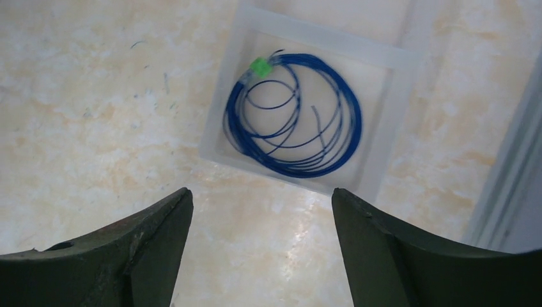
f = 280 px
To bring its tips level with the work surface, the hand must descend 16.3 cm.
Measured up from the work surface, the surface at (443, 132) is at 0.0 cm.
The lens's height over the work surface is 31.0 cm.
